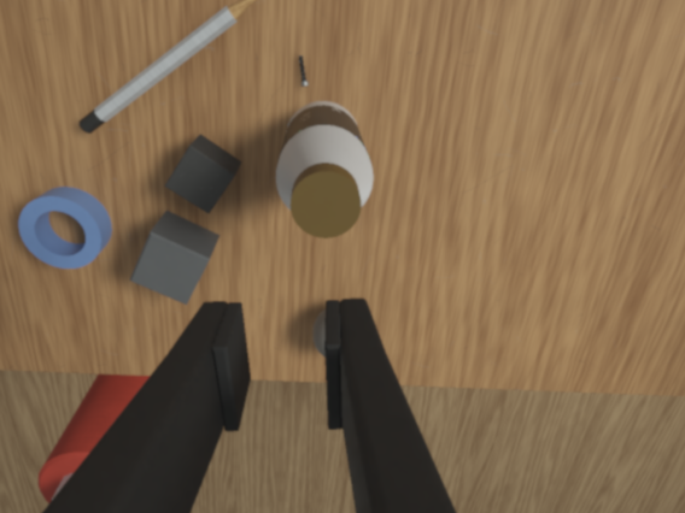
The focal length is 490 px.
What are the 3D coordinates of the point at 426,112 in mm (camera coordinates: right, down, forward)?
(52, -90, 310)

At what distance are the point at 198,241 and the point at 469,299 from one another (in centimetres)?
20.2

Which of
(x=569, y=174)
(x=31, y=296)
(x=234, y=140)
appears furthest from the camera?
(x=31, y=296)

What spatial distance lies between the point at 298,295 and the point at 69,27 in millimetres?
220

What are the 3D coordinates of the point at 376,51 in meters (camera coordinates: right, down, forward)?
(0.020, -0.122, 0.293)

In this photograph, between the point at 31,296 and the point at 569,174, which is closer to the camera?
the point at 569,174

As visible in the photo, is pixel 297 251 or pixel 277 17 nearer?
pixel 277 17

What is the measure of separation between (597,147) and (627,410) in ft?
4.828

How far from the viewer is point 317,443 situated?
1513 millimetres

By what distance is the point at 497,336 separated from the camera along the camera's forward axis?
391mm

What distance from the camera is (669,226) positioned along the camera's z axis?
0.355 m

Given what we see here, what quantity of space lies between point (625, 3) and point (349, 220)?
0.724 ft

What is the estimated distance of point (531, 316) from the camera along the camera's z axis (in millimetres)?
384

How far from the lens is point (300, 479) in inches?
62.29

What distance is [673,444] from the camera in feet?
5.196

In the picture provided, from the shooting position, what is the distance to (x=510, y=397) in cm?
146.4

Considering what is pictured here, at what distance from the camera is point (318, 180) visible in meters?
0.202

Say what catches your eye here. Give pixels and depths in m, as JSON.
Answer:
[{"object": "bottle", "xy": [323, 170], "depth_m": 0.202}, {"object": "pencil", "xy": [167, 63], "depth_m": 0.282}, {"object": "cube", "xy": [203, 174], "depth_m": 0.290}, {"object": "bolt", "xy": [303, 71], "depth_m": 0.293}]
